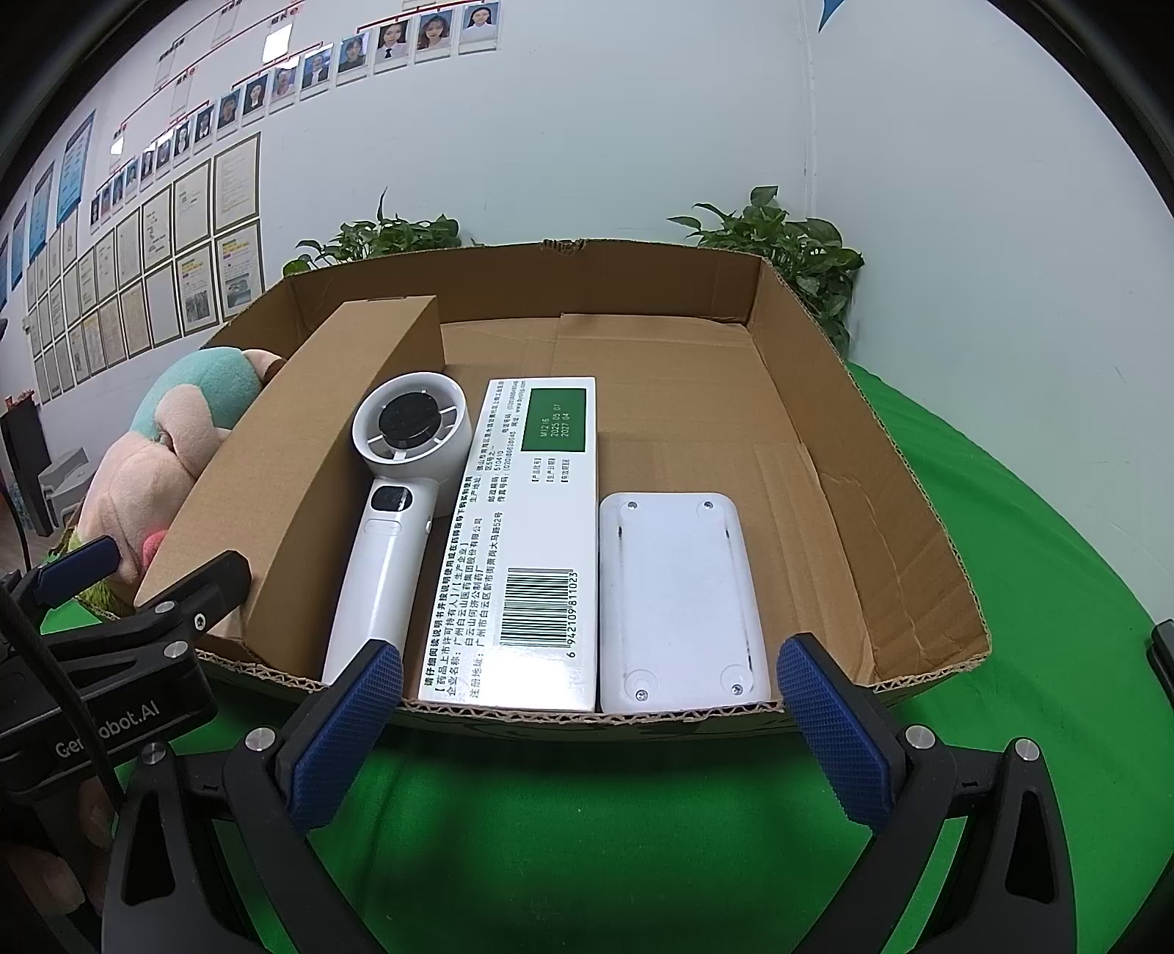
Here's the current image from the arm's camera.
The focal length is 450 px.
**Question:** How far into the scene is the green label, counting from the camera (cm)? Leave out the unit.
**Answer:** 22.9

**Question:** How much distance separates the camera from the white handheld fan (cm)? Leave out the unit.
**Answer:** 20.0

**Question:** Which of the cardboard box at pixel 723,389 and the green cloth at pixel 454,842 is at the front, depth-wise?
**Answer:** green cloth

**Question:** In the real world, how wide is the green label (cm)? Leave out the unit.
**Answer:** 3.1

